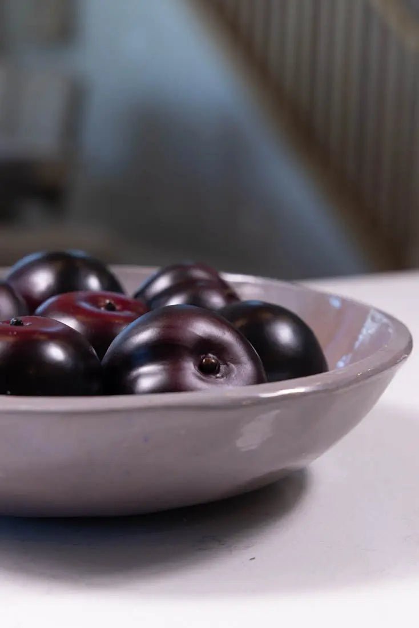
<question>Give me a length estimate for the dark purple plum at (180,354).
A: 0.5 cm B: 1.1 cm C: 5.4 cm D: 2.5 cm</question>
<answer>C: 5.4 cm</answer>
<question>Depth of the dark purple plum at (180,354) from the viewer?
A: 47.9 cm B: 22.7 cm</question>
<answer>A: 47.9 cm</answer>
